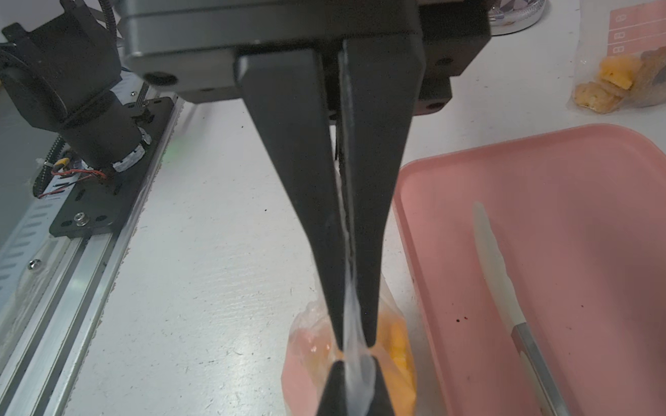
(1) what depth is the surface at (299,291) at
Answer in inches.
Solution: 10.3 inches
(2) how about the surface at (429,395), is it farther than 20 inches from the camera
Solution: No
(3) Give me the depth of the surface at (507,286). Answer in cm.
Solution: 24.5 centimeters
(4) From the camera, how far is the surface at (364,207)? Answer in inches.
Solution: 3.8 inches
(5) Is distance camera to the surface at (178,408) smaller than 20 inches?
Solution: Yes
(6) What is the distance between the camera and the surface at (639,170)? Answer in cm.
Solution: 29.3 centimeters
